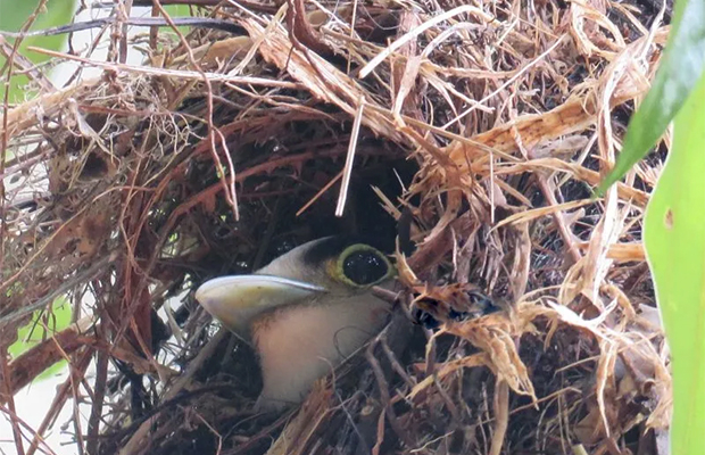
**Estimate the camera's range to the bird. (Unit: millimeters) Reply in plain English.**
The range from the camera to the bird is 270 mm.

